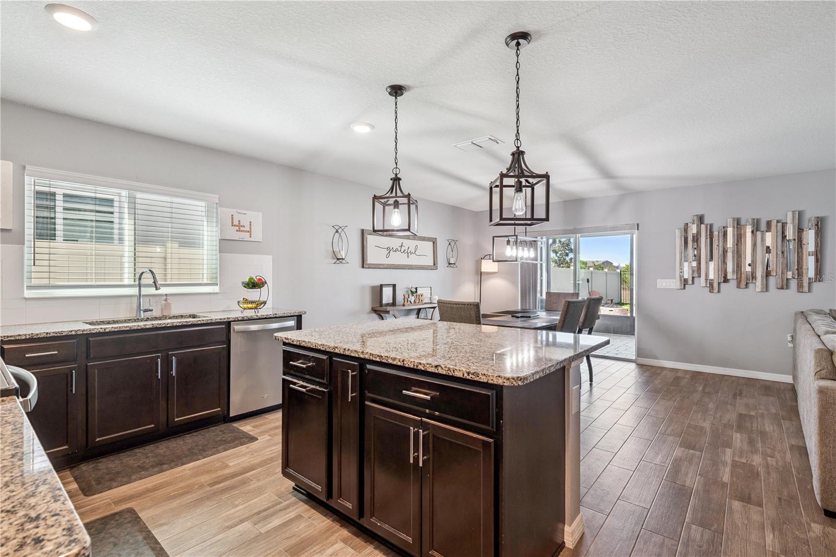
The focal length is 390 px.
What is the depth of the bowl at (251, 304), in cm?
361.5
